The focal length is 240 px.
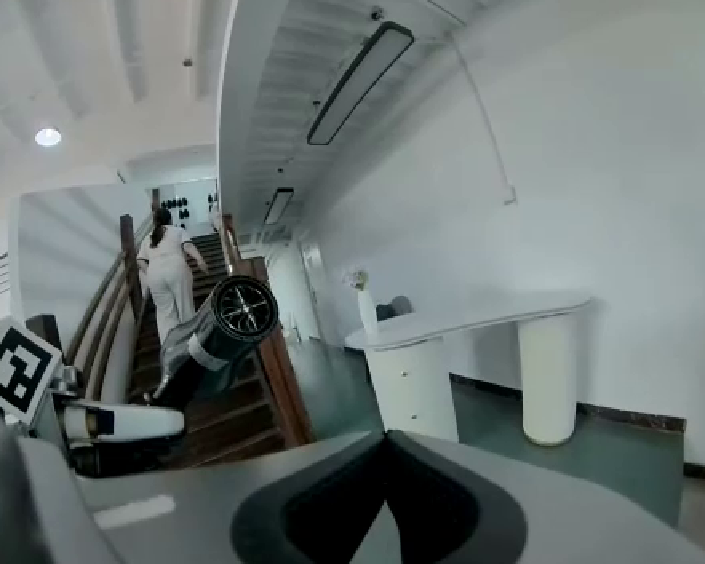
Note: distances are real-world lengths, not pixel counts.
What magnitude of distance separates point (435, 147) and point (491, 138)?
45.5 centimetres

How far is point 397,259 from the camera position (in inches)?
87.75

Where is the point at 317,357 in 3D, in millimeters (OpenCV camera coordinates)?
(-602, 1226, 3874)

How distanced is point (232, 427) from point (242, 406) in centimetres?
19.2

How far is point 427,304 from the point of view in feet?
6.458

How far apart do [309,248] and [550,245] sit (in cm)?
373.9

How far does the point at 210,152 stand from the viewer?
4.669m

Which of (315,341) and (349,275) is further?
(315,341)

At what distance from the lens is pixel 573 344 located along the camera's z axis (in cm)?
78.1

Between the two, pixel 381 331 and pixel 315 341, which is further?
pixel 315 341

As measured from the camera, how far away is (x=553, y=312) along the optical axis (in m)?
0.736

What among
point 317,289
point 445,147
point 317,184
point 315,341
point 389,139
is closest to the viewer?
point 445,147

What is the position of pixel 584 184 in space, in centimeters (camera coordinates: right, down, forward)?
(108.1, -52.5, 83.4)

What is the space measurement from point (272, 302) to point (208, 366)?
87mm

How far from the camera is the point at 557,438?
774 millimetres

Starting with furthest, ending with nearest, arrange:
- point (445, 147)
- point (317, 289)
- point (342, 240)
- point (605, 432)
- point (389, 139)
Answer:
point (317, 289), point (342, 240), point (389, 139), point (445, 147), point (605, 432)

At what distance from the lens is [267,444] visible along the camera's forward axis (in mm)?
1394

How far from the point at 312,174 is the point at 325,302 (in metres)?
2.000

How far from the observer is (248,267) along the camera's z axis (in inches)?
55.74

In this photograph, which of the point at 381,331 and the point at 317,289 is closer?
the point at 381,331

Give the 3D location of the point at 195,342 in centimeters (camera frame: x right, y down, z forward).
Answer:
(-12.3, 4.3, 17.2)

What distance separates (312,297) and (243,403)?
303.6 centimetres

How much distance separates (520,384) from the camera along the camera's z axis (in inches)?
48.91
